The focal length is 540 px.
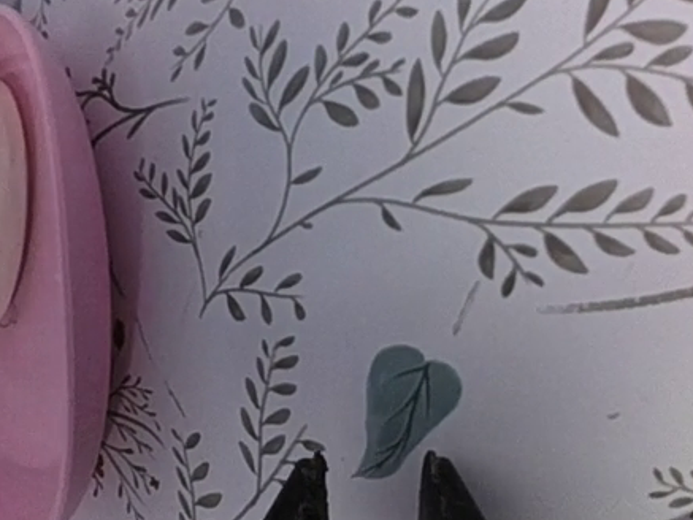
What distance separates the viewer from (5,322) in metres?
0.178

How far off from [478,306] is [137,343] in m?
0.096

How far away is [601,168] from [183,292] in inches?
3.94

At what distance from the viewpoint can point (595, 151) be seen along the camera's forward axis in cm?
8.2

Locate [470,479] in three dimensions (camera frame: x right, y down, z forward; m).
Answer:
(0.023, 0.042, 0.096)

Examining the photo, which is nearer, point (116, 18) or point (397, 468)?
point (397, 468)

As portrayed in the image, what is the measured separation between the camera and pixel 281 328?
0.116 m

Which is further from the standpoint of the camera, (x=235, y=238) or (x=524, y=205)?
(x=235, y=238)

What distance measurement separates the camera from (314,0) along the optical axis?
0.109 metres

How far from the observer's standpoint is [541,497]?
8.9 cm

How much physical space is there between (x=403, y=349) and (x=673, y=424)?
0.051 metres

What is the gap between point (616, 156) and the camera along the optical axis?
80mm

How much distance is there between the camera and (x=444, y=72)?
0.311 ft

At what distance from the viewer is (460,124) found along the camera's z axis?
0.094 metres

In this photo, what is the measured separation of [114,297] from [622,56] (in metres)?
0.141

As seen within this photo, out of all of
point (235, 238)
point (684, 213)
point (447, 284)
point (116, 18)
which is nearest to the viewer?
point (684, 213)

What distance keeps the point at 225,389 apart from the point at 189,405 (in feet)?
0.050

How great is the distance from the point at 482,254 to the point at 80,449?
108mm

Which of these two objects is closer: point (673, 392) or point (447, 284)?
point (673, 392)

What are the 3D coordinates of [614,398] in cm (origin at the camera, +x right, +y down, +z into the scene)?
(4.5, 2.4, 8.2)

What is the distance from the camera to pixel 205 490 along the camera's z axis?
0.133 meters

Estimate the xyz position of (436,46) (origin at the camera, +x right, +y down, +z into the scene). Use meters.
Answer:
(0.017, -0.040, 0.096)

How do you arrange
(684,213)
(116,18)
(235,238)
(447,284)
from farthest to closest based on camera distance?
(116,18) → (235,238) → (447,284) → (684,213)
